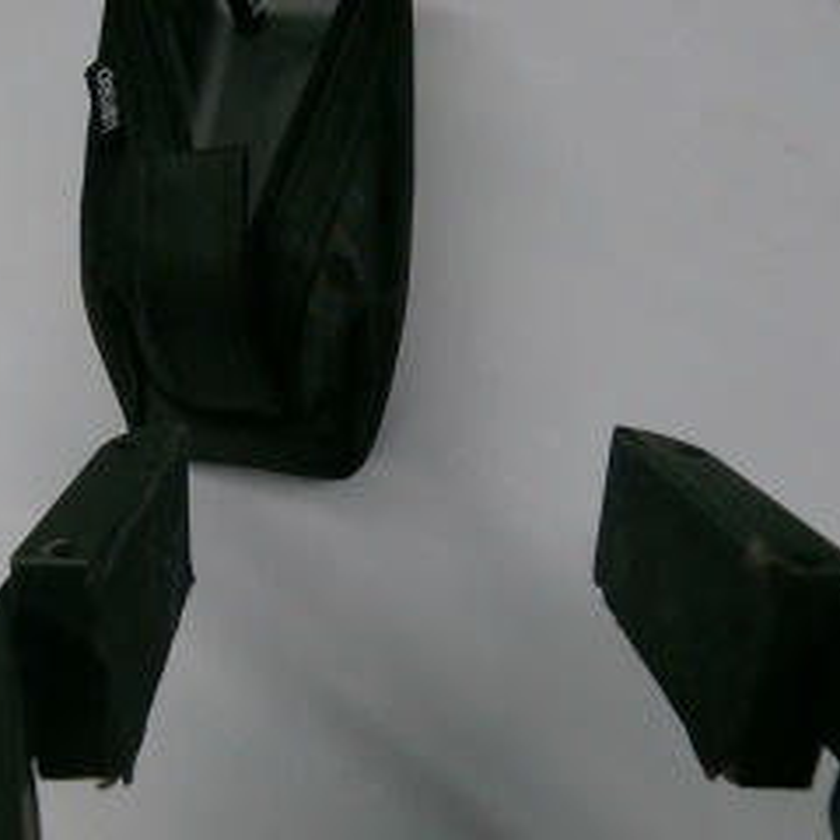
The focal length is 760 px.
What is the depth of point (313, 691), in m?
0.153
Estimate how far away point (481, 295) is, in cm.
20.8
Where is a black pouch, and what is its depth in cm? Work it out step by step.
Location: (257, 341)
Edges: (82, 238), (407, 238)
Span in the image = 407 − 82 = 325 px
True span ≈ 6.4 cm
Depth = focal length × true span / span in the image = 760 × 6.4 / 325 = 15.0 cm
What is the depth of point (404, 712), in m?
0.151
